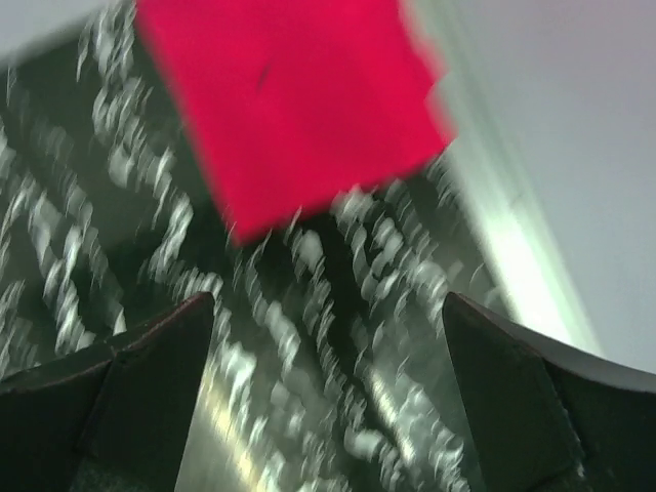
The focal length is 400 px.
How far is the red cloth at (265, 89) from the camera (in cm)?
37.0
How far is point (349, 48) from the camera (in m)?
0.366
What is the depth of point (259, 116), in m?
0.367
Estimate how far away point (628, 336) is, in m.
0.367
